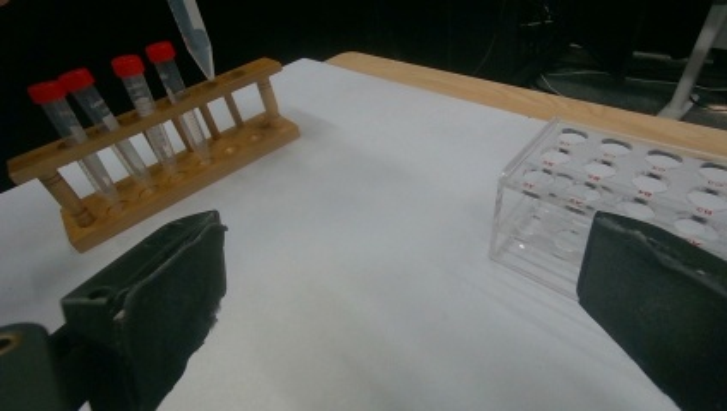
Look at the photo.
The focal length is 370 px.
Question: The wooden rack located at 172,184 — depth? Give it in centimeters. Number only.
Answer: 36.7

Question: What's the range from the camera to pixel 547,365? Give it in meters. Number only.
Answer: 0.199

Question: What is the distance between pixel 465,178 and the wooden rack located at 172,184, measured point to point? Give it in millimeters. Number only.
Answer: 281

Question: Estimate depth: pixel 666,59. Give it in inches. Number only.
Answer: 68.3

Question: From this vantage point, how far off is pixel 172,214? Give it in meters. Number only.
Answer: 0.351

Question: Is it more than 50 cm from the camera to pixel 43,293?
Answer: No

